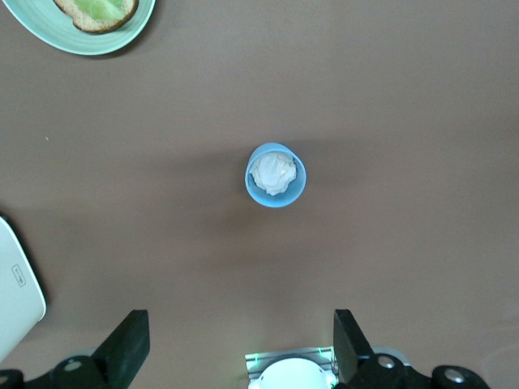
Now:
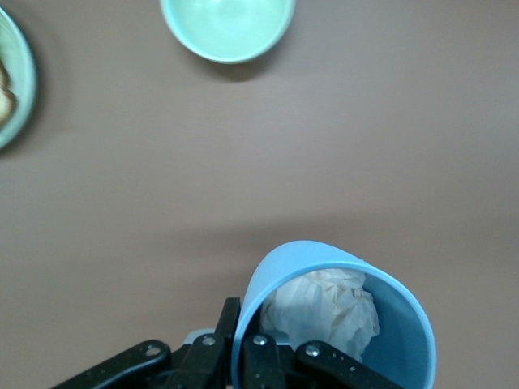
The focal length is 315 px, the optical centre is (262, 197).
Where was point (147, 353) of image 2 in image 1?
on the gripper
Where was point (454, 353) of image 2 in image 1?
[488, 209]
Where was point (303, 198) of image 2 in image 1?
[388, 86]
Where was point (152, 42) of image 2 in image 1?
out of view
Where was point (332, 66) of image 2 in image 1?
out of view
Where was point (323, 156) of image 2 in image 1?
[409, 48]
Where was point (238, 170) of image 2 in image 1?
[336, 62]
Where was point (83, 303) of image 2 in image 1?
[205, 182]
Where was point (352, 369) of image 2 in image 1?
on the gripper
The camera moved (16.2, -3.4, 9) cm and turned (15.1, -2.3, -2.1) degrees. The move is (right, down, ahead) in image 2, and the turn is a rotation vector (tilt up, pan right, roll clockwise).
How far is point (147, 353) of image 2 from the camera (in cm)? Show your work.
Same point in image 1: it moves with the camera, so can't triangulate
Depth ≈ 10.8 cm
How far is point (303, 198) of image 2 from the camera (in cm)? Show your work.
Same point in image 1: (388, 86)
Lens distortion: small
Corrected for the turn = (388, 86) rotated by (-15.1, 2.3, 2.1) degrees = (398, 177)
Disparity in x = 398 - 303 = 95 px
Pixels from centre = 398 - 262 = 136 px
Depth = (focal length × move right - pixels from centre × move ahead) / disparity = (315 × 16.2 - 136 × 9) / 95 = (5103 - 1224) / 95 = 3879 / 95 = 40.8 cm
